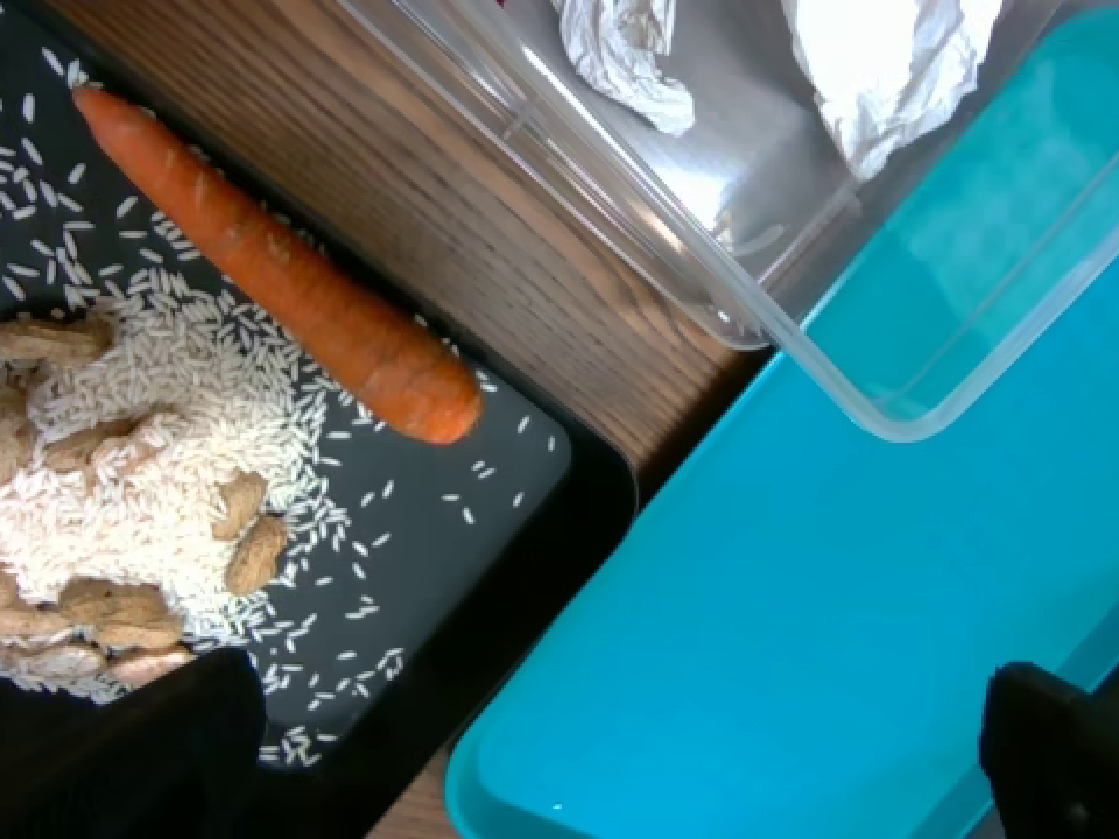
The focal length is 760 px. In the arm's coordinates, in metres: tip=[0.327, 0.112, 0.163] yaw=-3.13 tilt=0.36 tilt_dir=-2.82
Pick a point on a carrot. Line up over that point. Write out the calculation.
Carrot: pixel (360, 336)
Going straight down, the gripper lands at: (457, 378)
Offset right in the image: about -0.026 m
Offset up in the image: about 0.013 m
Image right, in the arm's axes = (cos(yaw), sin(yaw)) = (cos(-3.13), sin(-3.13)) = (-1.000, -0.012)
Image up, in the arm's axes = (-sin(yaw), cos(yaw)) = (0.012, -1.000)
Move = offset right * image right + offset up * image up = -0.026 * (-1.000, -0.012) + 0.013 * (0.012, -1.000) = (0.026, -0.013) m
Goal = tip + move = (0.327, 0.112) + (0.026, -0.013) = (0.353, 0.099) m
Distance to move = sqrt(0.026^2 + (-0.013)^2) = 0.029 m
Lined up to begin with (within 0.02 m)? 0.029 >= 0.02, so no
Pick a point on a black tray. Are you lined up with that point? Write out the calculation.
Black tray: pixel (325, 800)
Going straight down, the gripper lands at: (457, 378)
Offset right in the image: about -0.055 m
Offset up in the image: about -0.157 m
Image right, in the arm's axes = (cos(yaw), sin(yaw)) = (cos(-3.13), sin(-3.13)) = (-1.000, -0.012)
Image up, in the arm's axes = (-sin(yaw), cos(yaw)) = (0.012, -1.000)
Move = offset right * image right + offset up * image up = -0.055 * (-1.000, -0.012) + (-0.157) * (0.012, -1.000) = (0.053, 0.158) m
Goal = tip + move = (0.327, 0.112) + (0.053, 0.158) = (0.380, 0.270) m
Distance to move = sqrt(0.053^2 + 0.158^2) = 0.167 m
Lined up (within 0.02 m)? 0.167 >= 0.02, so no
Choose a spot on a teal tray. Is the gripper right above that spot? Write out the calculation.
Teal tray: pixel (744, 695)
Going straight down, the gripper lands at: (457, 378)
Offset right in the image: about 0.121 m
Offset up in the image: about -0.168 m
Image right, in the arm's axes = (cos(yaw), sin(yaw)) = (cos(-3.13), sin(-3.13)) = (-1.000, -0.012)
Image up, in the arm's axes = (-sin(yaw), cos(yaw)) = (0.012, -1.000)
Move = offset right * image right + offset up * image up = 0.121 * (-1.000, -0.012) + (-0.168) * (0.012, -1.000) = (-0.123, 0.167) m
Goal = tip + move = (0.327, 0.112) + (-0.123, 0.167) = (0.204, 0.279) m
Distance to move = sqrt((-0.123)^2 + 0.167^2) = 0.207 m
Lined up (within 0.02 m)? 0.207 >= 0.02, so no
